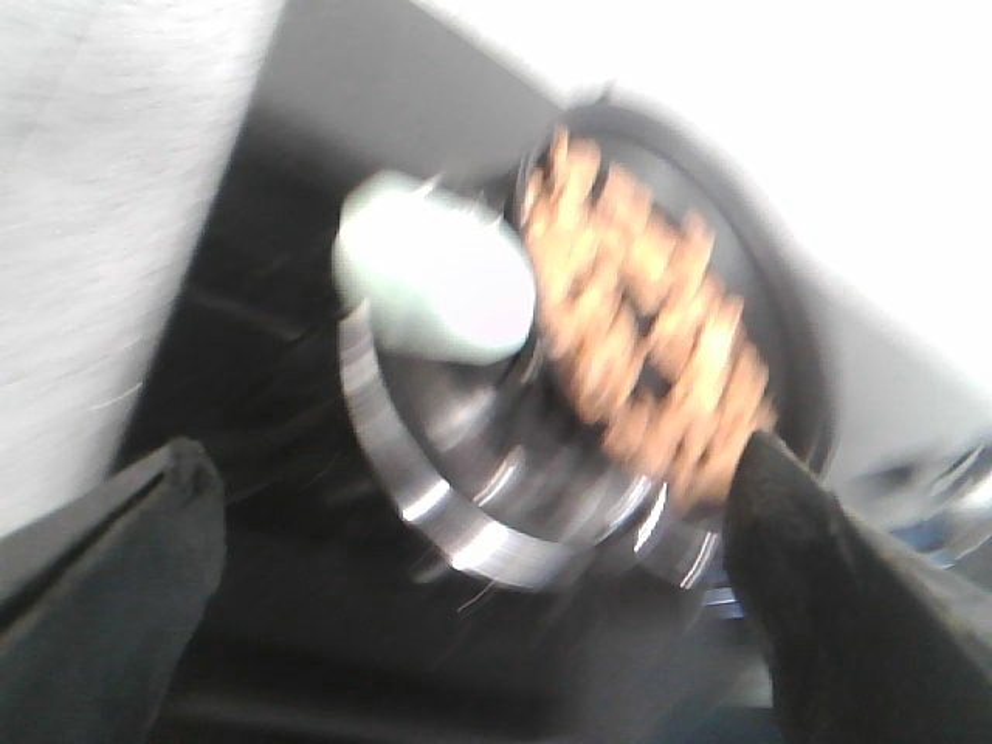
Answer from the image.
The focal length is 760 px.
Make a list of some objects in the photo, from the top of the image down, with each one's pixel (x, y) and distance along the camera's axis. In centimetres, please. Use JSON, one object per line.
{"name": "black frying pan", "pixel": [749, 258], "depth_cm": 33.3}
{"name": "brown food piece", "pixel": [647, 346], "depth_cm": 28.9}

